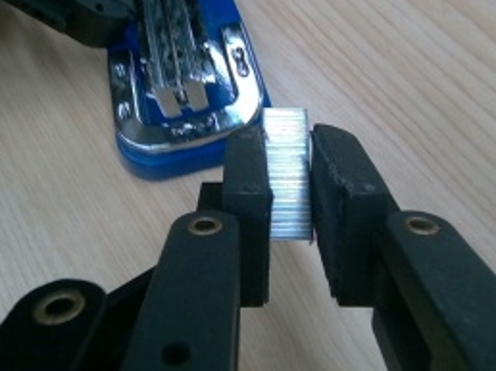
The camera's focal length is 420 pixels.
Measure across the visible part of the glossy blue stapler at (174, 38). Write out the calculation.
Physical size ≈ 5.1 cm
Edges: (111, 47), (244, 30)
Size in the image = sqrt((244 - 111)^2 + (47 - 30)^2) = 134 px
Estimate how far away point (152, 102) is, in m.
0.147
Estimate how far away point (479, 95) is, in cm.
15.9
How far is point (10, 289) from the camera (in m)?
0.135
